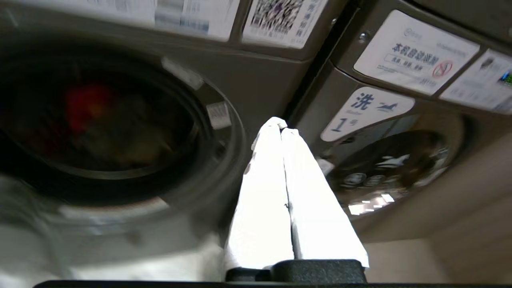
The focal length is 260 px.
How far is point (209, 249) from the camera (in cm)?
101.1
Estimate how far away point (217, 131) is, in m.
0.55
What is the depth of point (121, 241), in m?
0.75
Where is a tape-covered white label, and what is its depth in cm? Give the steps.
Position in the image: (415, 55)
Endpoints: (404, 86), (429, 25)
Apparent size = sqrt((429 - 404)**2 + (86 - 25)**2) = 66 px
Physical size ~ 10.9 cm
Distance from the camera = focal length * physical size / apparent size = 260 * 10.9 / 66 = 42.9 cm
